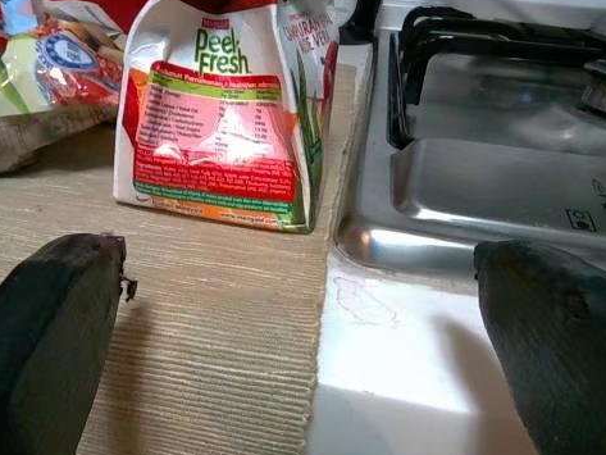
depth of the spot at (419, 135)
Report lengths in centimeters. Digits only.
24.8

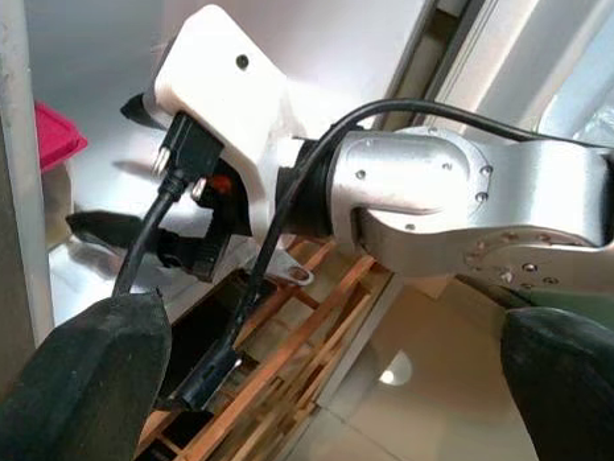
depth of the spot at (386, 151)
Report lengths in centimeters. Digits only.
23.4

